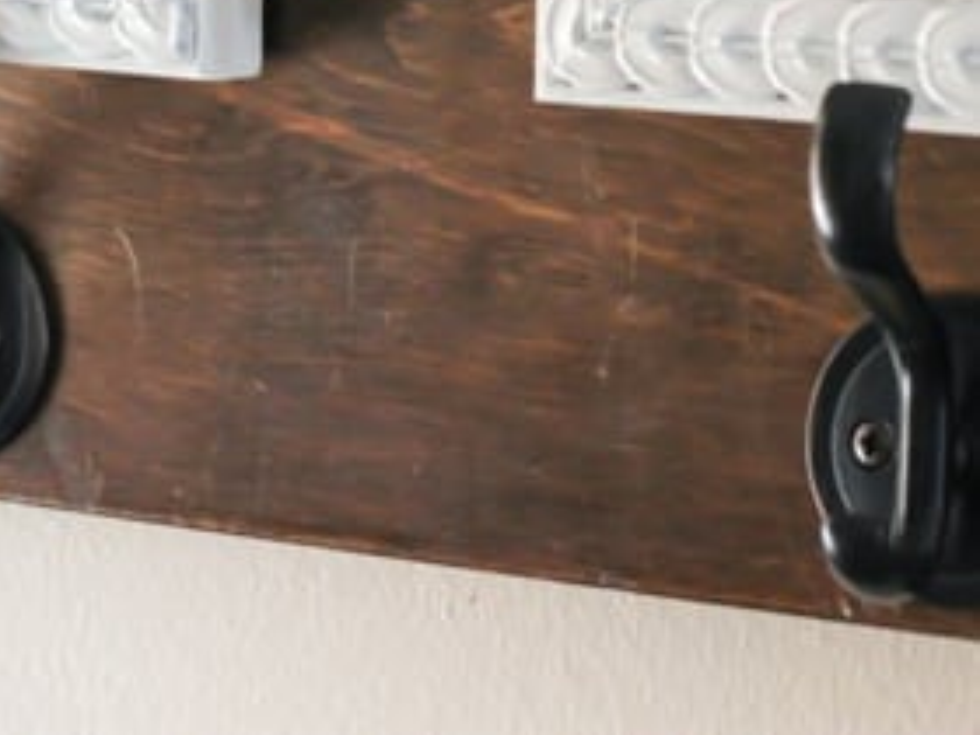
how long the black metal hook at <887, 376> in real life 8.8 cm
